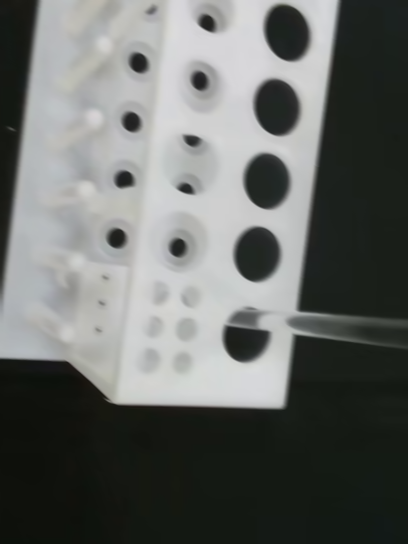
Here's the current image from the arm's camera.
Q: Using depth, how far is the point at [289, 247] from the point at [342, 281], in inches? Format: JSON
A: {"result_in": 5.1}
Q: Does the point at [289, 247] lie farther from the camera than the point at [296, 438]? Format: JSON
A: {"result": false}
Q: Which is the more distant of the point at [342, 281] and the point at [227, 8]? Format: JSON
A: {"result": "point at [342, 281]"}
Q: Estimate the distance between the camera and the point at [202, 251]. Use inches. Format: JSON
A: {"result_in": 8.9}
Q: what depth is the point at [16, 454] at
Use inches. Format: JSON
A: {"result_in": 11.3}
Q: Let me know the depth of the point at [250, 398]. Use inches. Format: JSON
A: {"result_in": 9.3}
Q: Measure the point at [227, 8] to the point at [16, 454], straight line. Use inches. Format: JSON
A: {"result_in": 8.5}
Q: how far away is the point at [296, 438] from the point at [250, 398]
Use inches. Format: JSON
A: {"result_in": 5.1}
